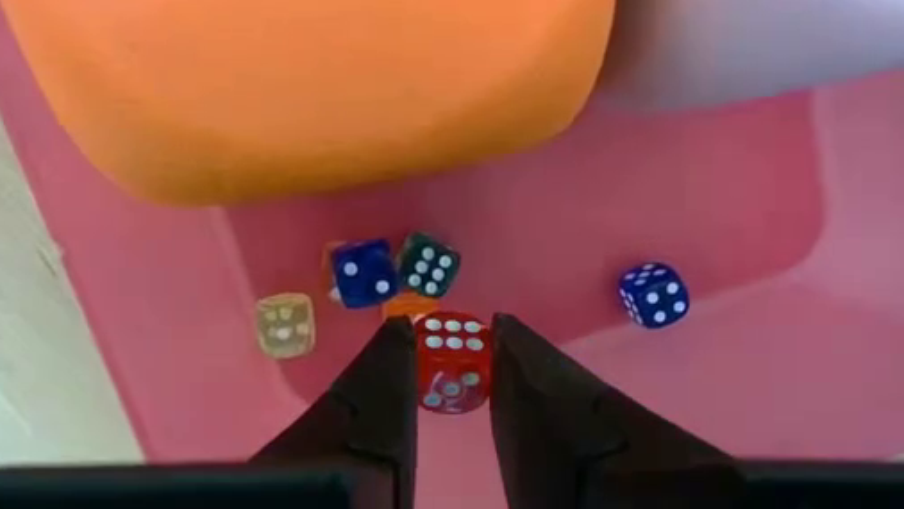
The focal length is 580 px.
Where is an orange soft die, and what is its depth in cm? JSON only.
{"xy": [299, 50], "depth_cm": 6.6}
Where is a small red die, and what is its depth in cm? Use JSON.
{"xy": [452, 350], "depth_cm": 9.9}
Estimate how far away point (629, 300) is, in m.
0.162
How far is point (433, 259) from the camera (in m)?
0.149
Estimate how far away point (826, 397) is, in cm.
17.9
